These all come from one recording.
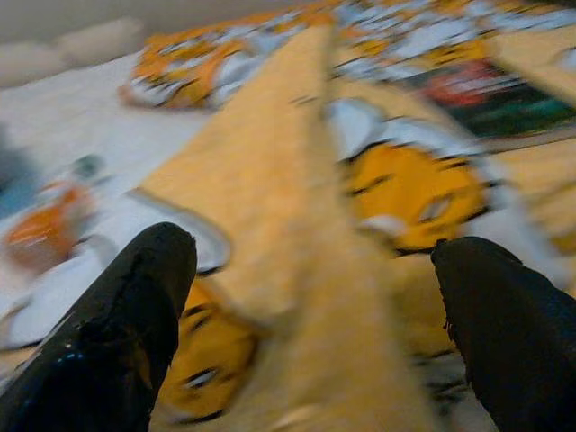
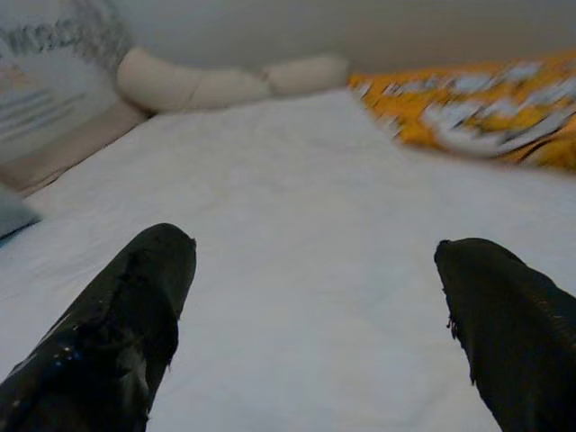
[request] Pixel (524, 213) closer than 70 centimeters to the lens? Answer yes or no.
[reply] yes
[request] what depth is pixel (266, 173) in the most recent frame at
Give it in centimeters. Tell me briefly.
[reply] Roughly 68.0 centimeters from the viewpoint.
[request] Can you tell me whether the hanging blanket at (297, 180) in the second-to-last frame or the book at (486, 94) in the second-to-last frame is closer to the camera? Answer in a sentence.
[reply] It looks like the hanging blanket is nearer.
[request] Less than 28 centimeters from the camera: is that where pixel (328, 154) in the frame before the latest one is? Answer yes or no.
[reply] no
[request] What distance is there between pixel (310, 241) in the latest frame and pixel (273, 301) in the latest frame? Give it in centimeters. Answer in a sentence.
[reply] That's roughly 11.2 centimeters.
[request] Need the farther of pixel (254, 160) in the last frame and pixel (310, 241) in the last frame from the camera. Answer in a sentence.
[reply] That would be pixel (254, 160) in the last frame.
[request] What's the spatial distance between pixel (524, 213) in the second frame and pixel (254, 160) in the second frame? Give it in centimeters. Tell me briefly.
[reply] Straight line: 47.3 centimeters.
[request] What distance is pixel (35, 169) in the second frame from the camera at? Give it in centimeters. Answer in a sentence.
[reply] It's 81.3 centimeters away.
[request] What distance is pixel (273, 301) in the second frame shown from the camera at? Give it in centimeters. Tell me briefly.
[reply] Somewhere near 38.8 centimeters.
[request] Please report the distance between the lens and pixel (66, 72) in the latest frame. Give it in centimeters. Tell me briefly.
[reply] About 95.8 centimeters from the camera.
